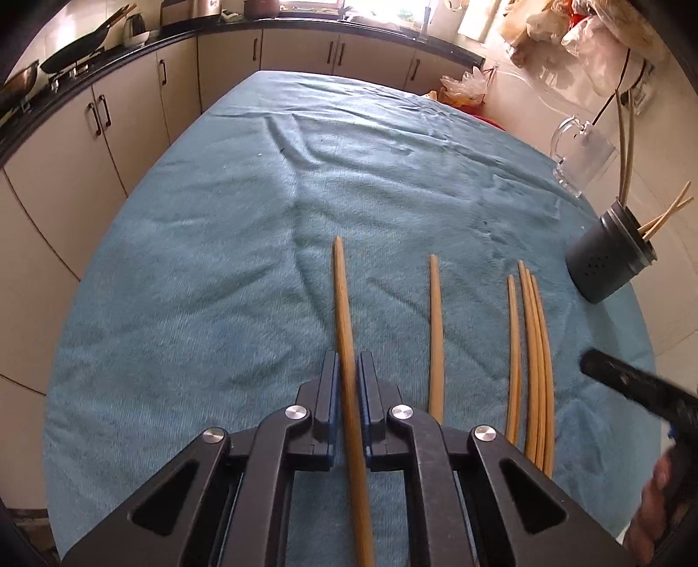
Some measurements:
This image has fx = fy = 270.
Question: I'm trying to tell which is farther from the camera, the point at [153, 424] or the tabletop located at [196, 261].
Answer: the tabletop located at [196, 261]

Question: please estimate depth for the point at [556, 419]
Answer in cm. Roughly is fine. Write numbers in words.
Answer: thirteen centimetres

Question: Measure the point at [546, 244] to the tabletop located at [196, 261], straight line. Answer in cm. Roughly is fine. Write numbers in words.
Answer: thirty-two centimetres

Question: Is the point at [179, 268] less than 20 centimetres out from the lens?
Answer: yes

Question: How far does the camera sit from the point at [436, 449]? Answer in cm. Roughly is fine. Write numbers in words.
Answer: six centimetres

